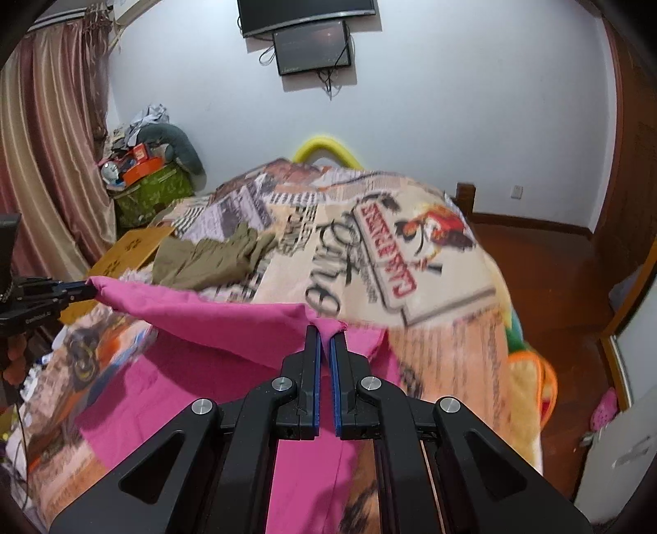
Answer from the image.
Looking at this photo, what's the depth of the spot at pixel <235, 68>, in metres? 1.093 metres
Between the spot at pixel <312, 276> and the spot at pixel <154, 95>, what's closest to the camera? The spot at pixel <312, 276>
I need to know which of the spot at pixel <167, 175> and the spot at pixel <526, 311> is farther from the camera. The spot at pixel <167, 175>
